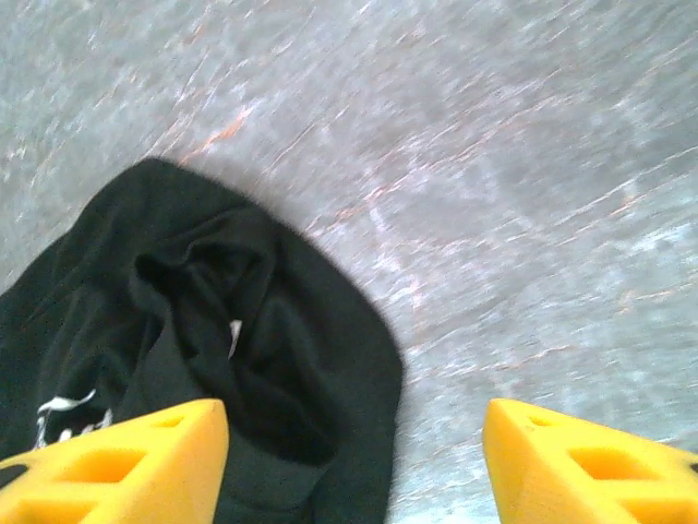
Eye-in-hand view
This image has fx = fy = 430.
**The point at column 423, row 424 and the point at column 143, row 194: which of them is farther from the lens?**
the point at column 143, row 194

**closest to cam between the point at column 204, row 144 and the point at column 360, row 439?**
the point at column 360, row 439

**what depth is the point at column 359, row 286 at**
roughly 258 millimeters

**What's the distance to the point at column 244, row 251 from the camera position?**
roughly 246 millimeters

**How distant is the point at column 143, row 194 from the point at column 363, row 251?**
roughly 157 millimeters

